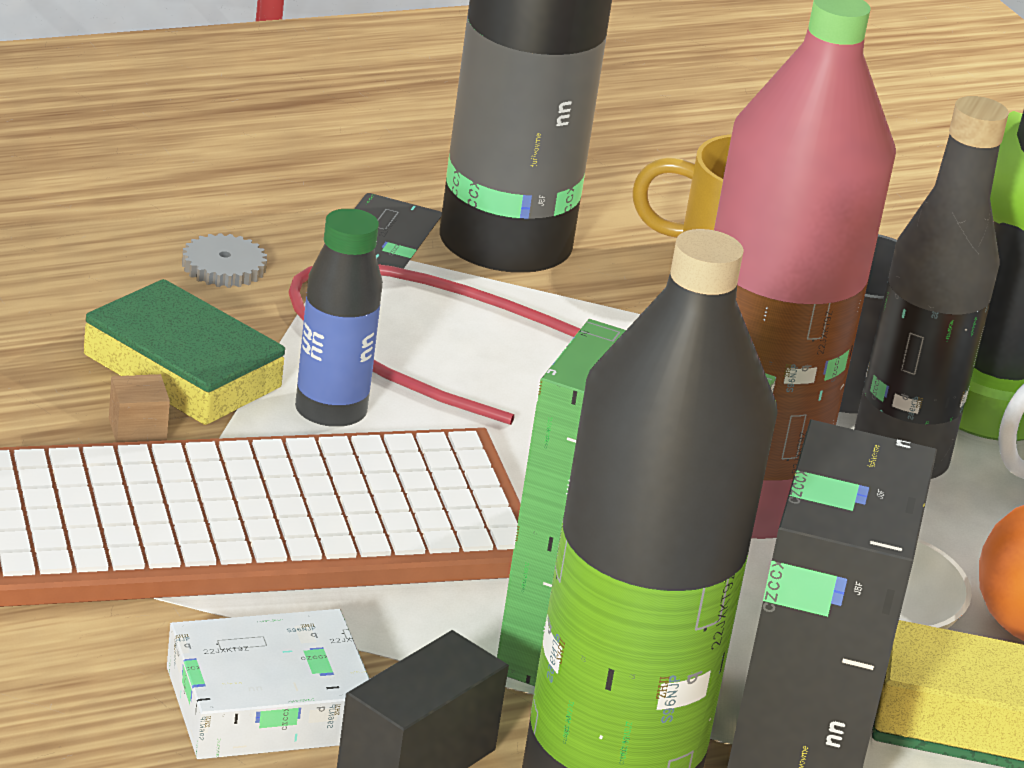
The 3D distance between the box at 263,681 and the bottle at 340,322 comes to 0.28 m.
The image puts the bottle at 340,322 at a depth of 1.66 m.
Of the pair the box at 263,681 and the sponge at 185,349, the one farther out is the sponge.
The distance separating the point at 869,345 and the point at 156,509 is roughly 0.45 m.
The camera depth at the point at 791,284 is 1.57 m.
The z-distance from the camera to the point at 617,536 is 1.32 m.
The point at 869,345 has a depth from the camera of 1.75 m.
